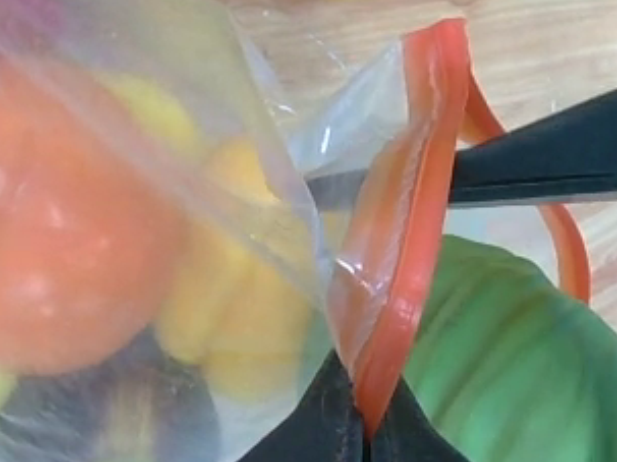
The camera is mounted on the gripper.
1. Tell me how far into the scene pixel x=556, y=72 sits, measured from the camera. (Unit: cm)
47.7 centimeters
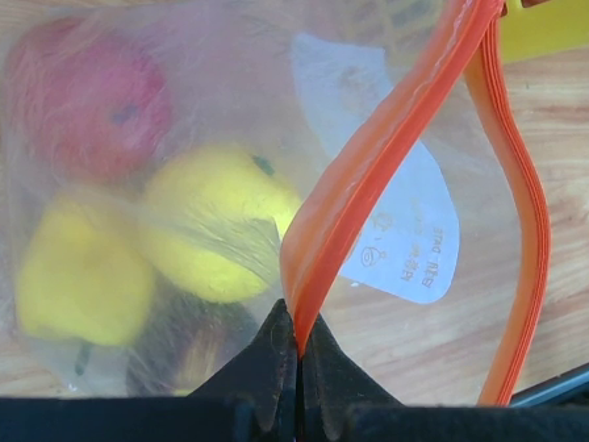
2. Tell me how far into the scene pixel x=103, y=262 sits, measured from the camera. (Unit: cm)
27.6 centimeters
